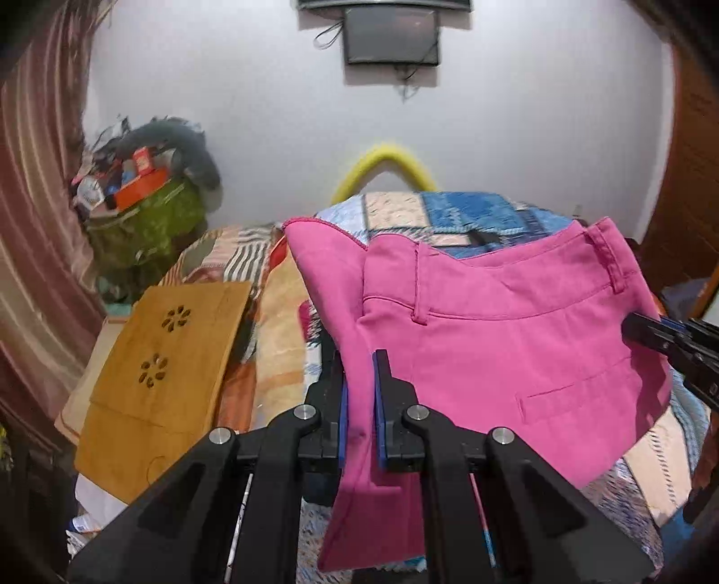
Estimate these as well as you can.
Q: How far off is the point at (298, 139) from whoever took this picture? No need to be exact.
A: About 114 centimeters.
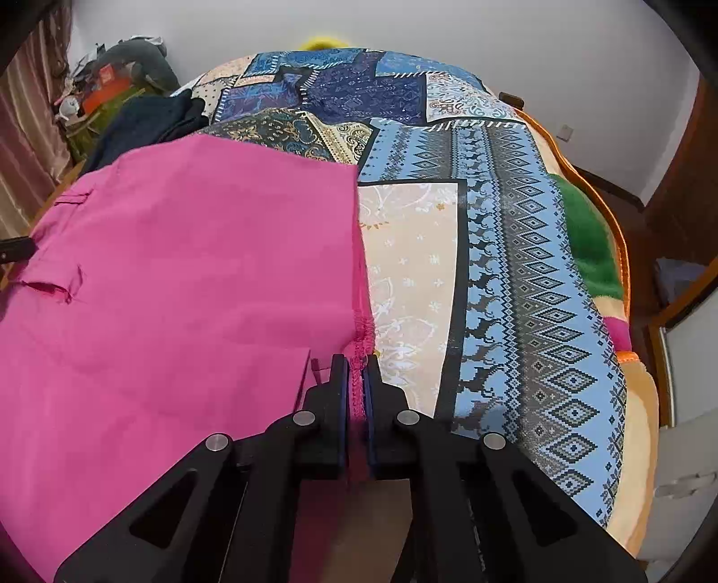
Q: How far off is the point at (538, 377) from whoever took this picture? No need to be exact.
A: About 9 centimeters.
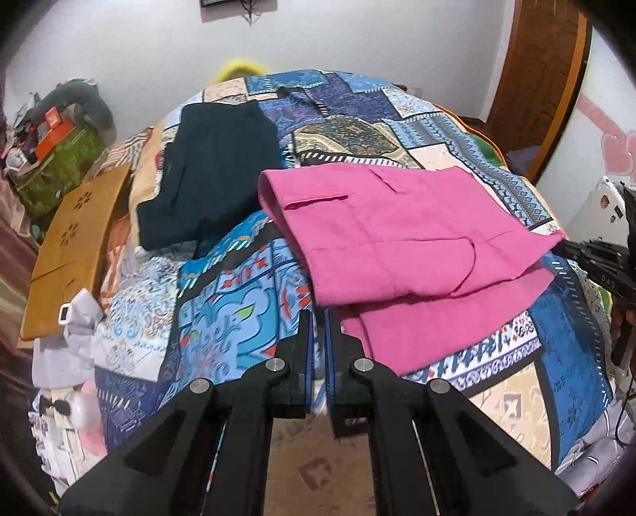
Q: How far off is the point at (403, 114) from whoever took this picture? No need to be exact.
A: About 52 centimeters.
